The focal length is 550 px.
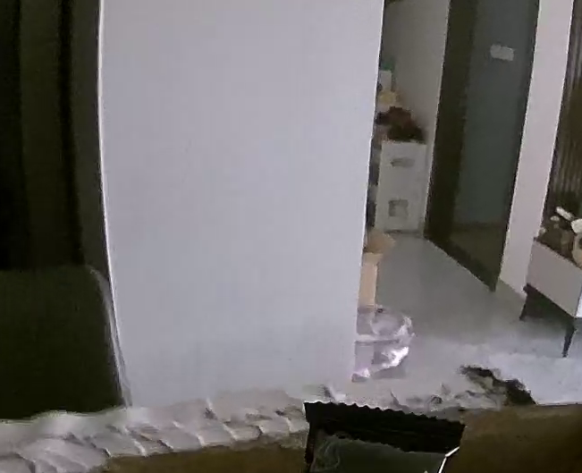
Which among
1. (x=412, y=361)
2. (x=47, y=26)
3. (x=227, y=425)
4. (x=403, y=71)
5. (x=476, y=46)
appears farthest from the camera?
(x=403, y=71)

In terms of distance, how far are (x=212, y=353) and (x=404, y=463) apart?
1.256 meters

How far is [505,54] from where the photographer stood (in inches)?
105.08

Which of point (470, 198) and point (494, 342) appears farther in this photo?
point (470, 198)

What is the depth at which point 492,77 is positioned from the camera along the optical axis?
9.253 feet

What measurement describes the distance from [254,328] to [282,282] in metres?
0.134

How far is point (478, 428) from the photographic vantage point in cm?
21.2

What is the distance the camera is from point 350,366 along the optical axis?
1.434 metres

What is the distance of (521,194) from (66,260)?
2.002 meters

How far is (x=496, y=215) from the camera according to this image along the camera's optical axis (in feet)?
9.085

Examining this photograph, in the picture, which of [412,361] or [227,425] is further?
[412,361]

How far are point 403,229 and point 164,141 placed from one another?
256.1 centimetres

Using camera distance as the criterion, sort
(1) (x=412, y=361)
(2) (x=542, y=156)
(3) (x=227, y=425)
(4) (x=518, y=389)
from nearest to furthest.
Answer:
(3) (x=227, y=425)
(4) (x=518, y=389)
(1) (x=412, y=361)
(2) (x=542, y=156)

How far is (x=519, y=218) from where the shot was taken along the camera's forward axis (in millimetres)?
2442

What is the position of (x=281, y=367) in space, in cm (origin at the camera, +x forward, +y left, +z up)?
(138.9, 2.7, -33.7)

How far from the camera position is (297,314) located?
1.350m

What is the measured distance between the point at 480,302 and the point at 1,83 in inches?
86.45

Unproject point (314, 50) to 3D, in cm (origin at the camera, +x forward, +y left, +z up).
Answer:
(116.0, -4.1, 41.2)

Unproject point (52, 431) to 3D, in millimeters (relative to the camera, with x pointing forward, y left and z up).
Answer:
(430, 215, -157)

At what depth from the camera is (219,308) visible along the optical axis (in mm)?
1297

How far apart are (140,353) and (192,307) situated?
175mm

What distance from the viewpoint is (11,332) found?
1.634ft

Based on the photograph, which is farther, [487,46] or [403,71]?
[403,71]
